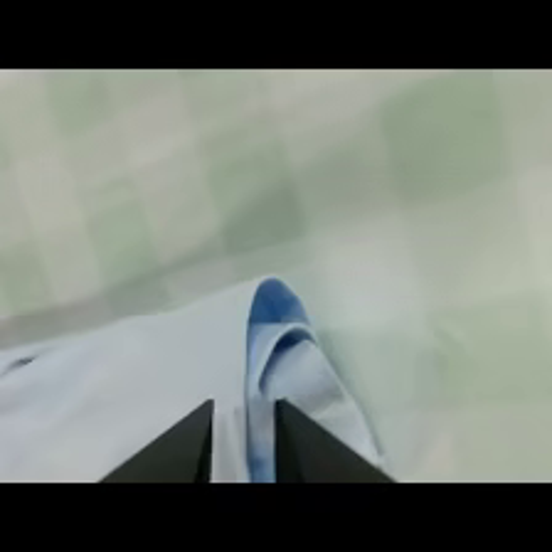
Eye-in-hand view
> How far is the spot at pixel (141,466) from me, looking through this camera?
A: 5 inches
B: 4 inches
A
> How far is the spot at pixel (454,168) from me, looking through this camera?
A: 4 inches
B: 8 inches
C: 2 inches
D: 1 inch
B
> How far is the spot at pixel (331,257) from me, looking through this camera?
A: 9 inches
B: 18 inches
A
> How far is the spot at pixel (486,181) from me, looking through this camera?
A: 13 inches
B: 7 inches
B
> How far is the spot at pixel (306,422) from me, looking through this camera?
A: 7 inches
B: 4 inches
A
